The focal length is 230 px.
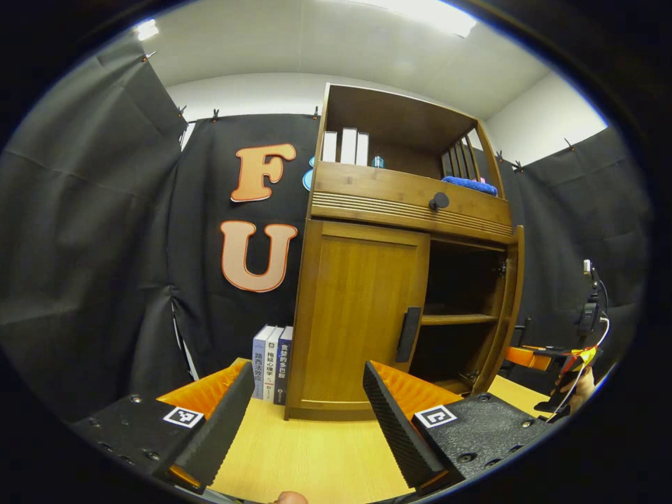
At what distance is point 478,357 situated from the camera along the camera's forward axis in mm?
527

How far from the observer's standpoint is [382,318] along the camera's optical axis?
0.472 m

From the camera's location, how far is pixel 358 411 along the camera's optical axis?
0.484 metres

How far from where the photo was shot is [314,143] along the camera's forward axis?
0.937m

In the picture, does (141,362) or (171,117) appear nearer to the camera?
(141,362)

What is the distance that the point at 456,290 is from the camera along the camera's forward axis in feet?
2.460

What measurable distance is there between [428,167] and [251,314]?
110.9 centimetres

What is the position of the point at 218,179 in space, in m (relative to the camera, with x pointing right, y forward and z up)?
(-0.523, 0.869, 0.382)

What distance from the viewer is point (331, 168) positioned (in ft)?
1.609

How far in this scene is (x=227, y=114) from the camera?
2.970 ft

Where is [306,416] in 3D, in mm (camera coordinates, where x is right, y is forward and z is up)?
(-66, 468, -532)

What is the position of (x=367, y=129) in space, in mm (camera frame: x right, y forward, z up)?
(157, 846, 608)

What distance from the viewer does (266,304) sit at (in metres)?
0.891

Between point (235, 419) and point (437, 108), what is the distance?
0.999 metres

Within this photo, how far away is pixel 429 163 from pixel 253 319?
1.147m

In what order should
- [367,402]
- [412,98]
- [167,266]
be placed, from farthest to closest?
[167,266]
[412,98]
[367,402]

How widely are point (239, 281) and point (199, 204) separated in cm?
43.9

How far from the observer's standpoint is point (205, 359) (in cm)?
86.1

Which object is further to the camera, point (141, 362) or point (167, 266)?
point (167, 266)

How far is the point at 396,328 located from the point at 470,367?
0.392 m

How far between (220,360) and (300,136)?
130.8 centimetres

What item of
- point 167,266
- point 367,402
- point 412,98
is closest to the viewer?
point 367,402

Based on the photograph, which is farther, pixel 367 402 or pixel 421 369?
pixel 421 369
